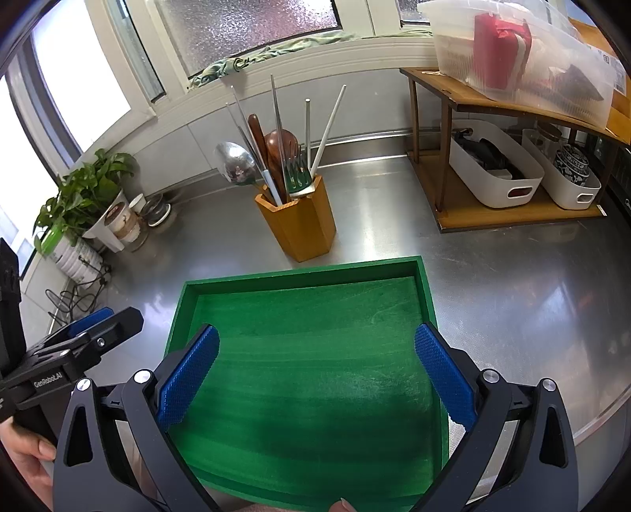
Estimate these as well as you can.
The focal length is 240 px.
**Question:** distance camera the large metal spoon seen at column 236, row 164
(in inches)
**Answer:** ~10.7 inches

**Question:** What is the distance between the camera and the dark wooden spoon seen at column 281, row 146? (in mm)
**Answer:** ~273 millimetres

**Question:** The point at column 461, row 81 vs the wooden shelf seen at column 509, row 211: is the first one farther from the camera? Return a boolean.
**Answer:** false

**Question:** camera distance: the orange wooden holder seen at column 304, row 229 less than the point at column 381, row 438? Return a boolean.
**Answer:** false

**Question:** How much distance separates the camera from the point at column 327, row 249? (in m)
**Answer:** ~0.339 metres

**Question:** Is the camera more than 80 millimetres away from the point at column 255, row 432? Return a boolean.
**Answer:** true

